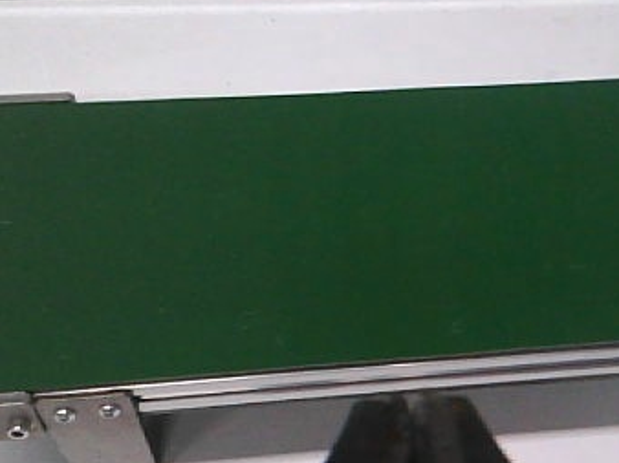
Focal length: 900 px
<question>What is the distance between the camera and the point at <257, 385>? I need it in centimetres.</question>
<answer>34</answer>
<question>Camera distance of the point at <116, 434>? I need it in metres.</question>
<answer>0.36</answer>
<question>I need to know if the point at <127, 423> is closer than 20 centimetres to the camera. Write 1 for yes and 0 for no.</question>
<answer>0</answer>
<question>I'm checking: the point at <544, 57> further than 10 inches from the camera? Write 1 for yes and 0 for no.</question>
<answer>1</answer>
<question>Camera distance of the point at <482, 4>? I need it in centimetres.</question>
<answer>58</answer>
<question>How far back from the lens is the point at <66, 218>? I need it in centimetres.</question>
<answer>39</answer>
